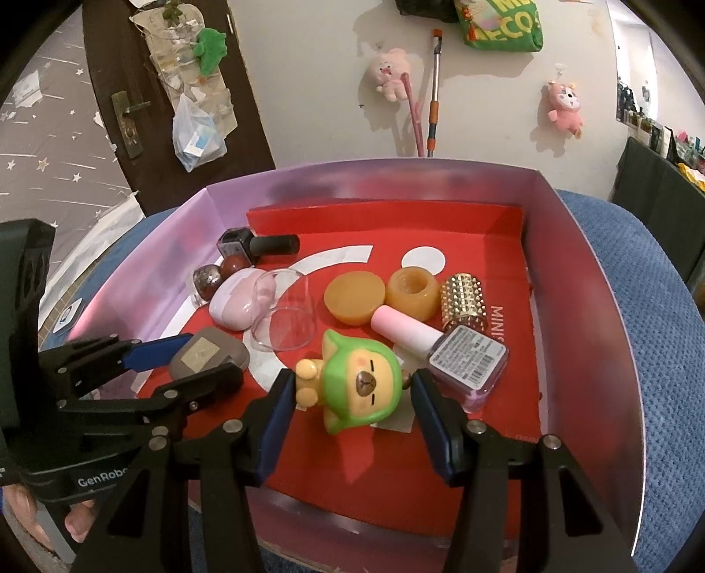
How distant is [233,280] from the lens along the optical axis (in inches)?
7.32

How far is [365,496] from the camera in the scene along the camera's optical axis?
0.10m

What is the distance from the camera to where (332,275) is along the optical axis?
205 mm

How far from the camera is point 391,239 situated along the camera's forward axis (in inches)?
8.52

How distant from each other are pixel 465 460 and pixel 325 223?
0.706 ft

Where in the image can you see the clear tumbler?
(282, 313)

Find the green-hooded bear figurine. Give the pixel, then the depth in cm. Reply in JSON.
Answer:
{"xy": [352, 383], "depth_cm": 10.4}

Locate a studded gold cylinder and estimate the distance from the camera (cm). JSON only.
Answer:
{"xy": [464, 300], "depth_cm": 13.6}

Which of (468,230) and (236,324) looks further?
(468,230)

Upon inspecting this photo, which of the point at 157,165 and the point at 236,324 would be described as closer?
the point at 236,324

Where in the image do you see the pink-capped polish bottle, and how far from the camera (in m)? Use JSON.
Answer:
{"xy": [440, 347], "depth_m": 0.122}

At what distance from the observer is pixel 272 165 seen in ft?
4.26

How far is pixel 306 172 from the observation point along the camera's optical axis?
207 millimetres

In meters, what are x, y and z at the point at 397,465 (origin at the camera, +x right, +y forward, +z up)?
(0.020, 0.108, -0.073)

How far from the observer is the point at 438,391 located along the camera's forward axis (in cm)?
9.5

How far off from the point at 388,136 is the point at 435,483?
130.0 centimetres

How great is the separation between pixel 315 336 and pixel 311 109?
4.271 feet

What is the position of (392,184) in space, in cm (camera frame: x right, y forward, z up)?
(3.1, 19.4, 9.4)

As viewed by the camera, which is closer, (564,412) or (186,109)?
(564,412)

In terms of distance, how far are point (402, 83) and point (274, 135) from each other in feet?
2.39

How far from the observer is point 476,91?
0.76 meters
